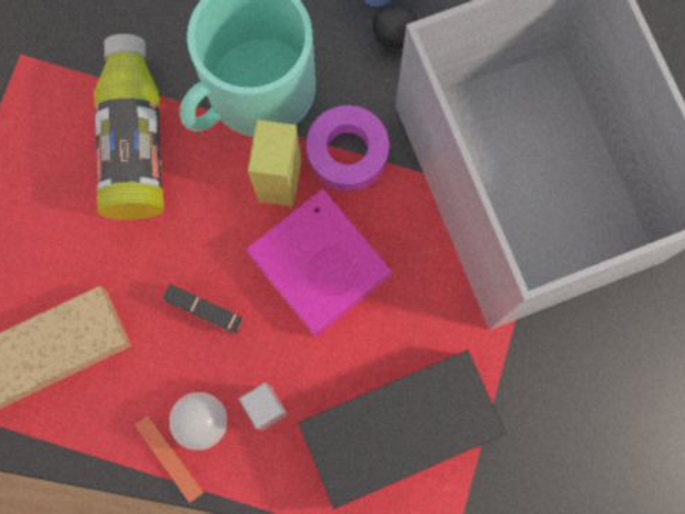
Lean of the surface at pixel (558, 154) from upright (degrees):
90
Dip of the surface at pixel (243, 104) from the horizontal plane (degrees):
90
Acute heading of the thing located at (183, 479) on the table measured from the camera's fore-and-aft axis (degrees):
36
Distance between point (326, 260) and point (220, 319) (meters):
0.09
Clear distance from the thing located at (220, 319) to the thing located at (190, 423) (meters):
0.05
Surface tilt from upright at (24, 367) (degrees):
90
